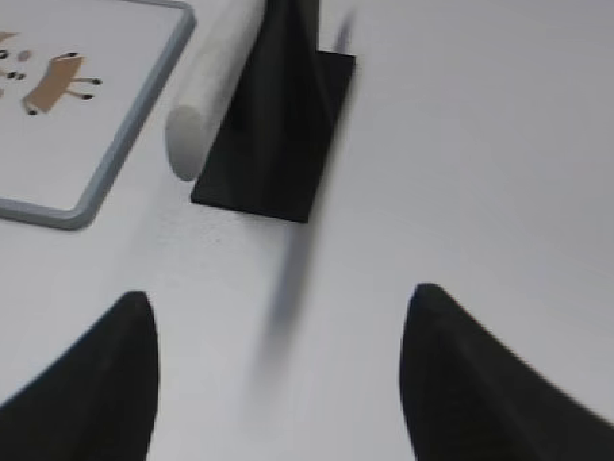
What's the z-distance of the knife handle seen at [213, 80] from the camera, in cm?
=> 27.2 cm
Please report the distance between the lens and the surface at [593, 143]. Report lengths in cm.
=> 45.0 cm
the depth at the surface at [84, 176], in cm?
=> 43.2 cm
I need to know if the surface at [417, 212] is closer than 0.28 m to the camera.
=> no
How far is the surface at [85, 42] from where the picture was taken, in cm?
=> 50.5 cm
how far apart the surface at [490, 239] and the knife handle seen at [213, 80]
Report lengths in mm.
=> 214 mm
